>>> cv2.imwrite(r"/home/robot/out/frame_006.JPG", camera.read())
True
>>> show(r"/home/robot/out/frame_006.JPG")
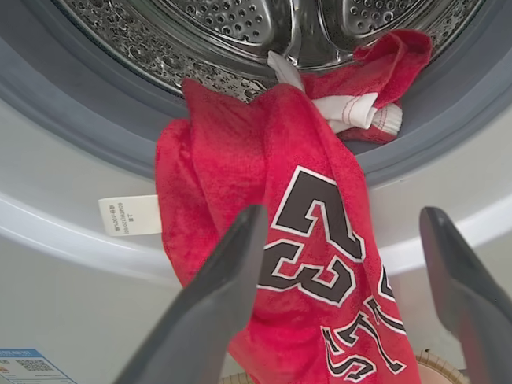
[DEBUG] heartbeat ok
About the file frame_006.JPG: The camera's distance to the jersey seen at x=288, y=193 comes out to 22.9 centimeters.
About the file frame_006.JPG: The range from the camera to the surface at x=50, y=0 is 25.6 centimeters.
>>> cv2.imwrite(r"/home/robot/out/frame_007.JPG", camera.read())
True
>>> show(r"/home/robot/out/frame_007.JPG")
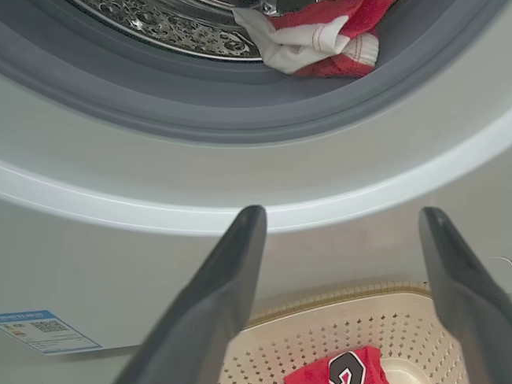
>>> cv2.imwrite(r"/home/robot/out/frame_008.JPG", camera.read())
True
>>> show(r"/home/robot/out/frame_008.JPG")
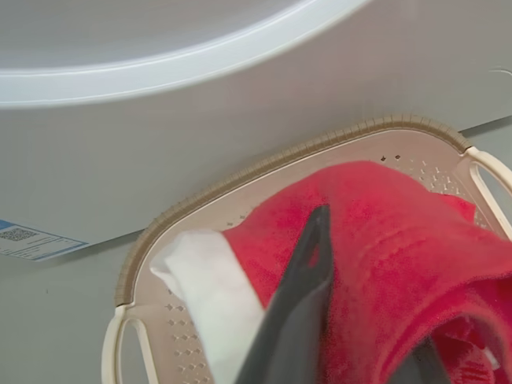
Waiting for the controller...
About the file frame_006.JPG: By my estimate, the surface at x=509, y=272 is 25.0 centimeters from the camera.
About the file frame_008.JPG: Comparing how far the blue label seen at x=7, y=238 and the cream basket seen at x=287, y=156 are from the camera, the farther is the blue label.
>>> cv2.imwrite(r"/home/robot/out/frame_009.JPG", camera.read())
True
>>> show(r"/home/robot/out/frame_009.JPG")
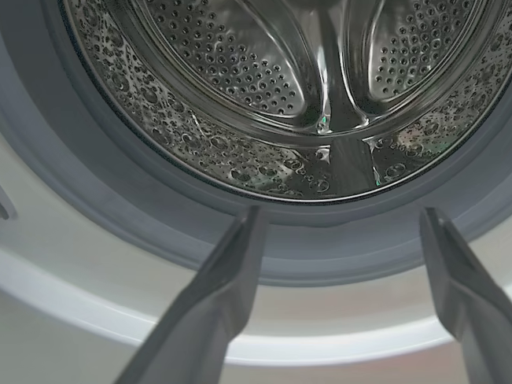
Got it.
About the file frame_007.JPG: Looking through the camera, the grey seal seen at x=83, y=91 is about 23.2 centimeters away.
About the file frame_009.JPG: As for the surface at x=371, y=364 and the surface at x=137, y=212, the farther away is the surface at x=371, y=364.
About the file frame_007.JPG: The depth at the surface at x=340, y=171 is 26.5 centimeters.
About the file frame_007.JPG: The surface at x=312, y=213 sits 28.3 centimeters from the camera.
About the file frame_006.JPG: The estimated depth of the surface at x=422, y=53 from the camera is 21.9 centimeters.
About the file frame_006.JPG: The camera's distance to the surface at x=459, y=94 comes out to 19.8 centimeters.
